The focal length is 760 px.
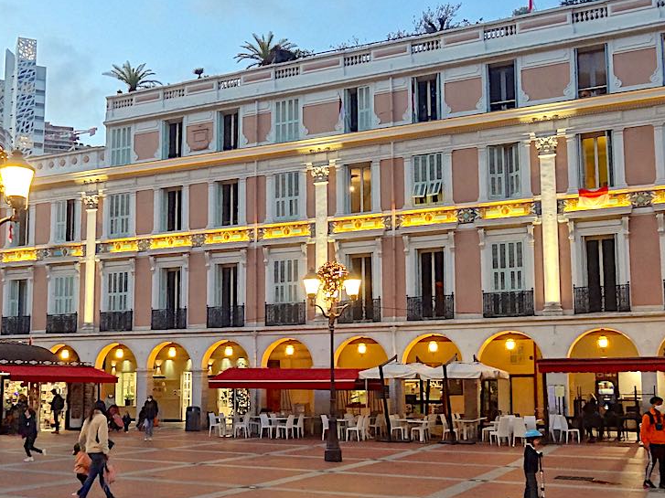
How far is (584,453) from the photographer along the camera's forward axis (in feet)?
68.6

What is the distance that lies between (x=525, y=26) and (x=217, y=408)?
19.7 m

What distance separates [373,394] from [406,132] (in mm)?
10241

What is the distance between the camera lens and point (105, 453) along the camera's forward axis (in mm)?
11356

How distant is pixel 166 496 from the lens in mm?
12450

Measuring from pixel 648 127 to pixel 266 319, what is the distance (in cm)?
1572

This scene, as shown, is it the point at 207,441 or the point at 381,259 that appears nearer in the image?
the point at 207,441

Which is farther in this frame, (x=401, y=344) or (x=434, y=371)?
(x=401, y=344)

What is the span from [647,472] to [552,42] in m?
18.6

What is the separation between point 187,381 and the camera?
34.3m

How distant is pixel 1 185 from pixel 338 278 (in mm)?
11322

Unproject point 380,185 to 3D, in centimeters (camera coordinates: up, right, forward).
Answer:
(245, 187, 3022)

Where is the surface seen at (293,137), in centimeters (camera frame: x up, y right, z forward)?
(464, -169, 3205)

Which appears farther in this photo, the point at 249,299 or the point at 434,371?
the point at 249,299

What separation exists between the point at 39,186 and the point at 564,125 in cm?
2382

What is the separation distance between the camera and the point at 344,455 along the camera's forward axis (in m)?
20.6

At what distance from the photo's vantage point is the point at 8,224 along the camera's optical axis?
33858mm

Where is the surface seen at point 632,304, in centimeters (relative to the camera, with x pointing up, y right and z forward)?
(-194, 1017, 2636)

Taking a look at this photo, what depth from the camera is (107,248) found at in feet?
112

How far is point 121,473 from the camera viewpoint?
15.7m

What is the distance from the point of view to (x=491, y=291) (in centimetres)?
2802
